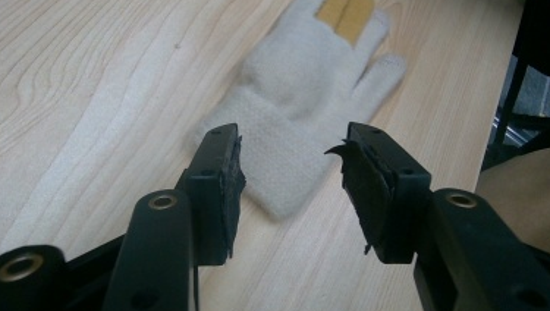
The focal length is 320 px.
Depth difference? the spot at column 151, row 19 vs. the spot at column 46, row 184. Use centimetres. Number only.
5.0
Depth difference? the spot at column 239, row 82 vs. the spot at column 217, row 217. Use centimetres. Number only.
11.5
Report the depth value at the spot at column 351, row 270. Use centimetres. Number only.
19.2
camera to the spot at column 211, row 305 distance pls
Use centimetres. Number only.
16.5
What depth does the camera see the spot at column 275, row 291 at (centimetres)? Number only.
17.7
